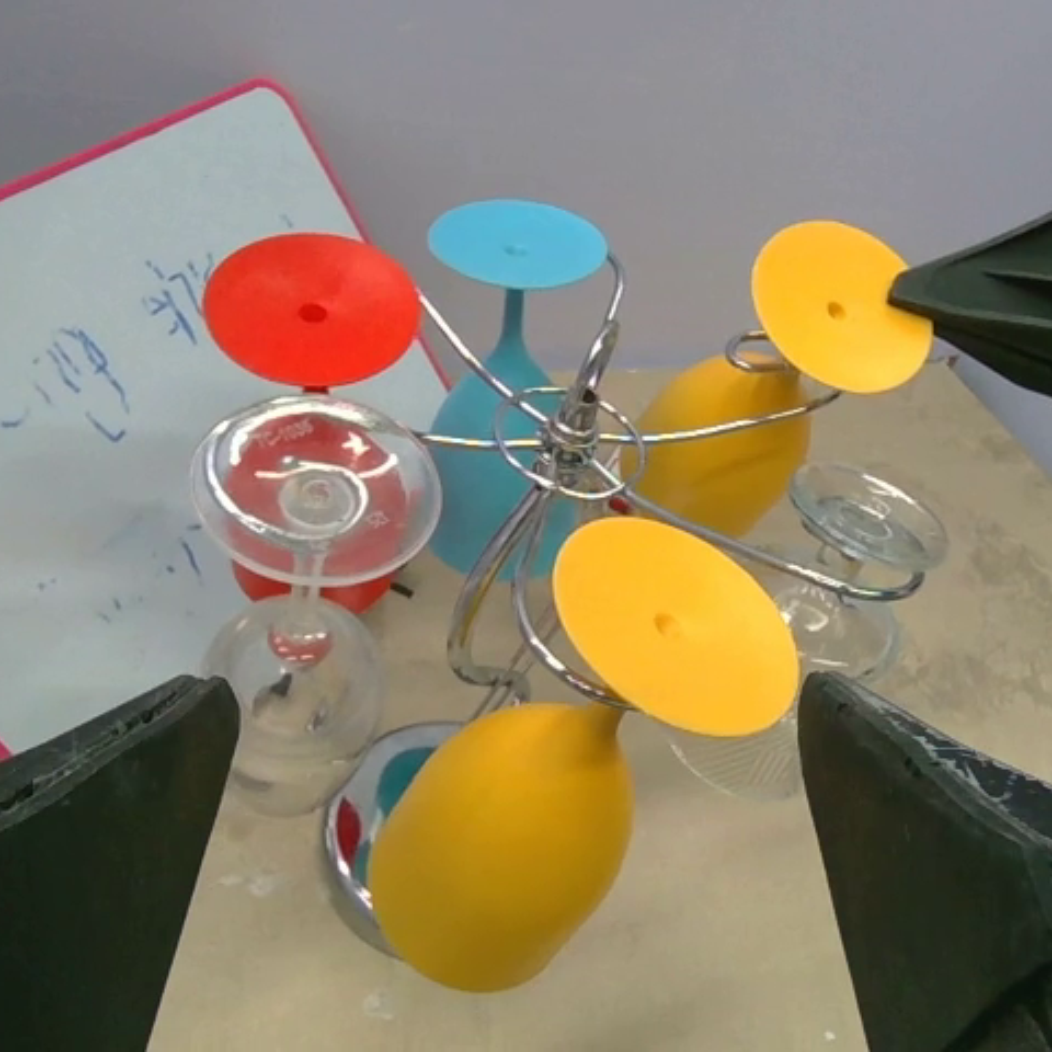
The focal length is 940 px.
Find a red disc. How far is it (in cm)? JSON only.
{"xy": [312, 296], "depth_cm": 33.6}
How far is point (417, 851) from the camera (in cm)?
30.9
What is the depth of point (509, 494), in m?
0.453
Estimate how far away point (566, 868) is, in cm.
29.0
